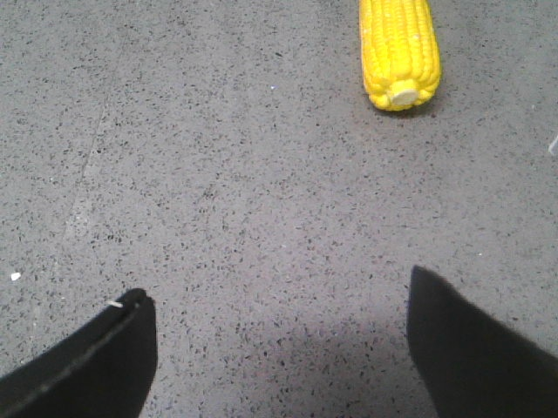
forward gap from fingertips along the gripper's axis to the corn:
18.8 cm
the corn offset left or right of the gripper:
7.6 cm to the right
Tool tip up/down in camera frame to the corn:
up
